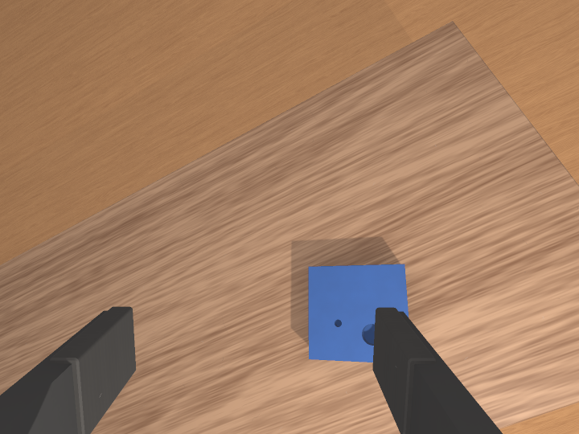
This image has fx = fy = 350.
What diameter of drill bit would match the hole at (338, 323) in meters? About 0.010 m.
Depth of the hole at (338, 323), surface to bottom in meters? About 0.014 m.
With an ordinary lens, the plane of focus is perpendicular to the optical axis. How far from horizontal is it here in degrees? About 23 deg.
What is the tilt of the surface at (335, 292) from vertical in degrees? About 90 deg.
